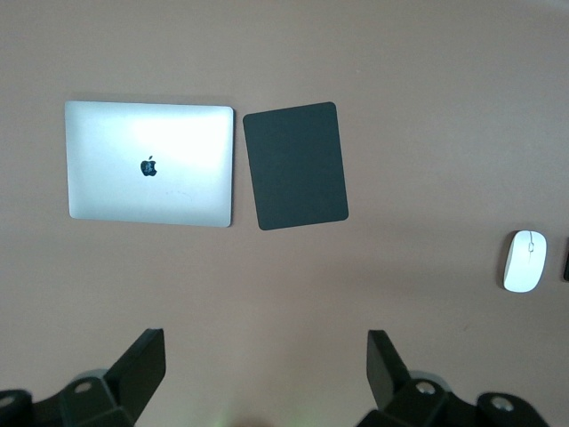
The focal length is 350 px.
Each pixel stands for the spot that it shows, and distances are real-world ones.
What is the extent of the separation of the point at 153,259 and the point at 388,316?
0.455 m

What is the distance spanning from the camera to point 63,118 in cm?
61.7

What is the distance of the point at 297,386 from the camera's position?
0.674m

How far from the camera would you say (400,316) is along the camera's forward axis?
646 mm

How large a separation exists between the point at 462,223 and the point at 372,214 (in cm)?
16.2

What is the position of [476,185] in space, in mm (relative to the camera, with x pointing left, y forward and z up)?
(-334, 606, 56)

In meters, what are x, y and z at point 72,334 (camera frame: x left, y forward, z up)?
(0.426, 0.677, -0.233)

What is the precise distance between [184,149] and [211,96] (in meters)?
0.104

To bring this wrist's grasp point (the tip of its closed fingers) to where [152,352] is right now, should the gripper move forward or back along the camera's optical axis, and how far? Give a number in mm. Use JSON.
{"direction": "back", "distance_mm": 27}

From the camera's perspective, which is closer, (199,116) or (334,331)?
(199,116)

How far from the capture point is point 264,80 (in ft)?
1.946

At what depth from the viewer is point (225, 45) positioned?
58.8 cm

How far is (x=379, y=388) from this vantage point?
5.21 inches

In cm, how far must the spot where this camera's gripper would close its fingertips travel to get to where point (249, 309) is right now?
50.7

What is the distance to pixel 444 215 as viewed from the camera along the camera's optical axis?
2.019ft

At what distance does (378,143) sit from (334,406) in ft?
1.685

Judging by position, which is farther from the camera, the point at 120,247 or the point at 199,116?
the point at 120,247

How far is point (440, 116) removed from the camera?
0.591 meters

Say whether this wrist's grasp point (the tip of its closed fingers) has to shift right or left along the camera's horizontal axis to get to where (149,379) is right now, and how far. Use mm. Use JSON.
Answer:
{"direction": "left", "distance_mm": 44}

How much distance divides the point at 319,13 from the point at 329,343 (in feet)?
1.938

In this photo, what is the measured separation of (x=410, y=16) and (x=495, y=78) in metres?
0.179

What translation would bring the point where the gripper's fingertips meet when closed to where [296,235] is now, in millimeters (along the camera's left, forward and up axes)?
(-27, 466, 30)

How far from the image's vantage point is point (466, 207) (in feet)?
2.007

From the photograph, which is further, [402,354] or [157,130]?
[402,354]

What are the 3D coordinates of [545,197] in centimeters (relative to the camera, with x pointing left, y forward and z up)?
(-45.7, 60.4, 3.6)
